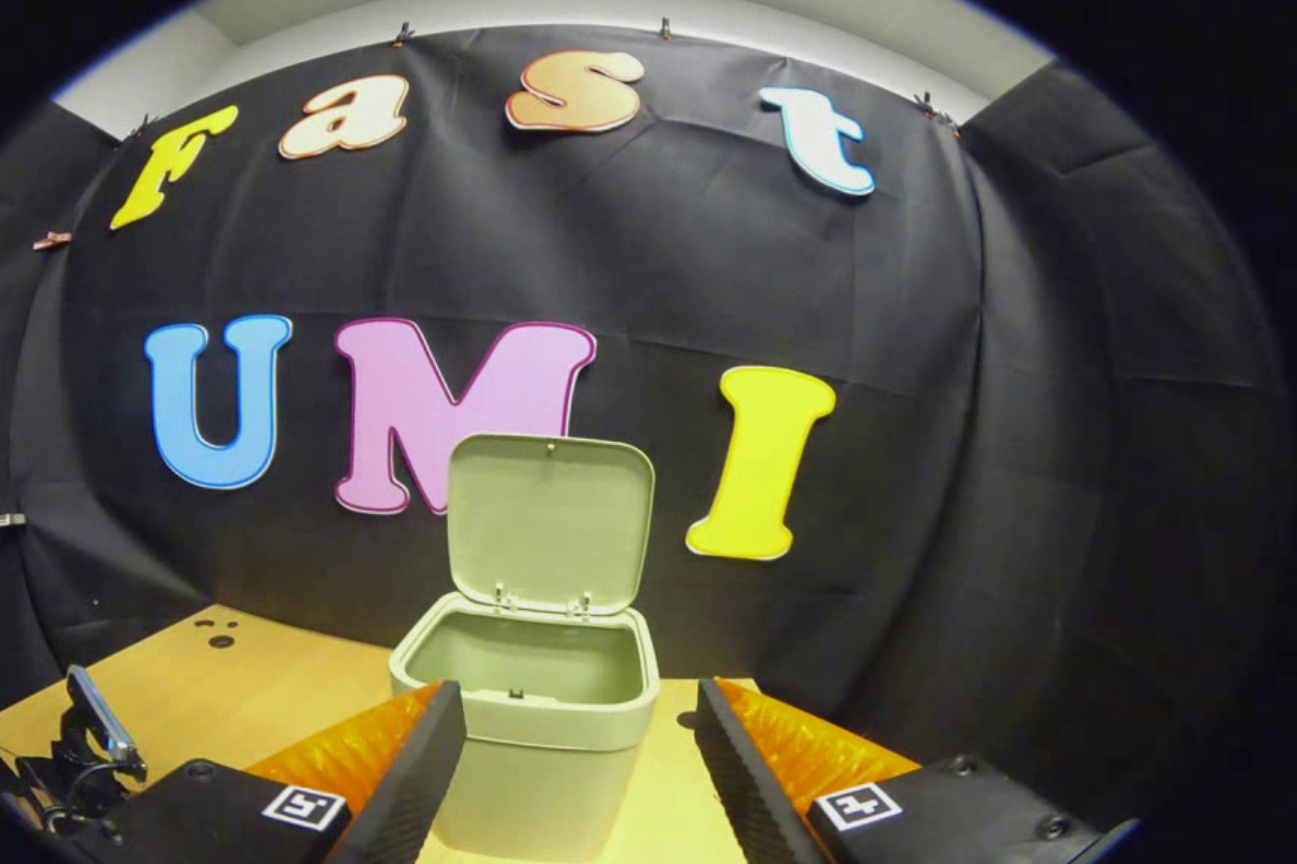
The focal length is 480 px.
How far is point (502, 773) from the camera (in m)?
0.30
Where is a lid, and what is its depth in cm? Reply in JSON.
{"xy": [549, 517], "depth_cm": 45.1}
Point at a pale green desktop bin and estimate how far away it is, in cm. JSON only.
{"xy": [535, 633], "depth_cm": 50.3}
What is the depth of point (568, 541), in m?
0.46
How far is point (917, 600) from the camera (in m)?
0.62
